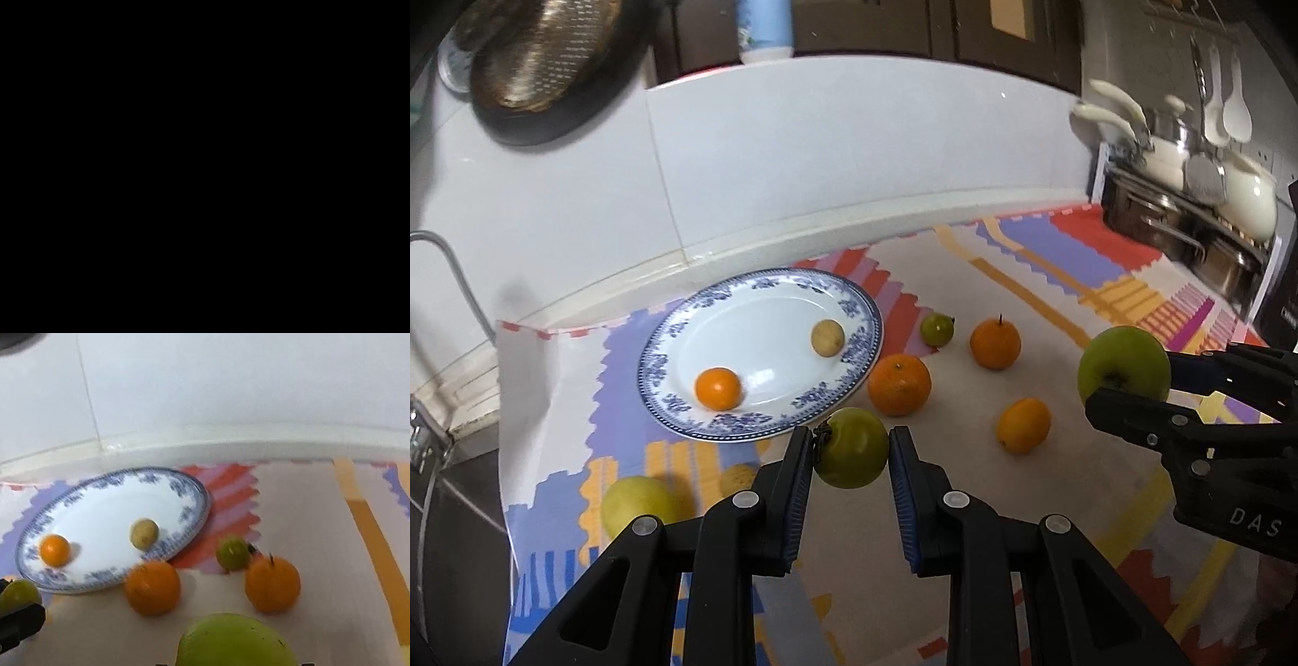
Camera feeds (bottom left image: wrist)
### Give me the depth of point (x=163, y=511).
0.341 m

### Which is closer: point (x=179, y=565), point (x=192, y=642)?
Point (x=192, y=642)

### I want the one farther from the camera, point (x=275, y=364) or point (x=208, y=655).
Point (x=275, y=364)

### Which is closer to the camera if you compare point (x=91, y=600) and point (x=124, y=487)?
Point (x=91, y=600)

